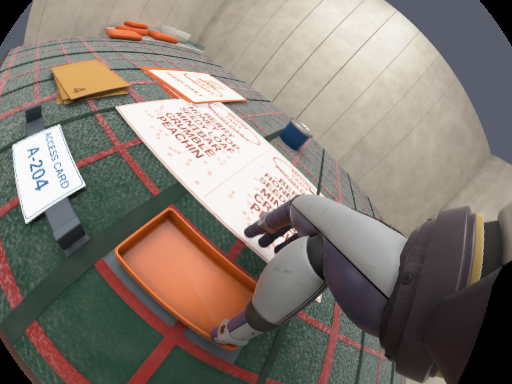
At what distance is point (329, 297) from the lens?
25.9 cm

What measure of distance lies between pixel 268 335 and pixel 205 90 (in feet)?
2.060

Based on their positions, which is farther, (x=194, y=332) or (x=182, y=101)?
(x=182, y=101)

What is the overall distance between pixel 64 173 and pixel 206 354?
9.84 inches

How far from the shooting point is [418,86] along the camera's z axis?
0.957 meters

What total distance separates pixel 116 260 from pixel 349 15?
7.095 feet

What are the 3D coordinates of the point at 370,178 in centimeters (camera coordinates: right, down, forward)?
(118.7, -14.0, 157.3)

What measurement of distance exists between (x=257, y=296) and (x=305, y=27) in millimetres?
2008

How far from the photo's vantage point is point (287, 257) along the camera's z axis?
3.13 inches

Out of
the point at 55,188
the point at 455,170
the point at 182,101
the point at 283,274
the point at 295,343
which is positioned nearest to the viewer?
the point at 283,274

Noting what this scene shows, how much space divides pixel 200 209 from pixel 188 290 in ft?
0.363

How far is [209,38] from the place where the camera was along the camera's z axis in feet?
4.889

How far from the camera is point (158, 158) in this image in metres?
0.232

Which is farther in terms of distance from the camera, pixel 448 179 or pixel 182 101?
pixel 448 179

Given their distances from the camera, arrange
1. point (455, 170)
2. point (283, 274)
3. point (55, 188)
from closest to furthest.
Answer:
1. point (283, 274)
2. point (55, 188)
3. point (455, 170)

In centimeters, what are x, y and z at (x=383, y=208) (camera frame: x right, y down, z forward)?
(143.2, 18.5, 163.2)

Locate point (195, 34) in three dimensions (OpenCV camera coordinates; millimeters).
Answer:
(-709, -1846, 1413)

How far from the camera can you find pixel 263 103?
852 millimetres

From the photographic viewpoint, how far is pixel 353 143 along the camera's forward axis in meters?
1.507

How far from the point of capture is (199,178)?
25.8 cm

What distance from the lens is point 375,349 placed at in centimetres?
21.9

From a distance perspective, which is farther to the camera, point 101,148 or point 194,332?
point 101,148

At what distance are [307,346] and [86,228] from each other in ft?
1.004
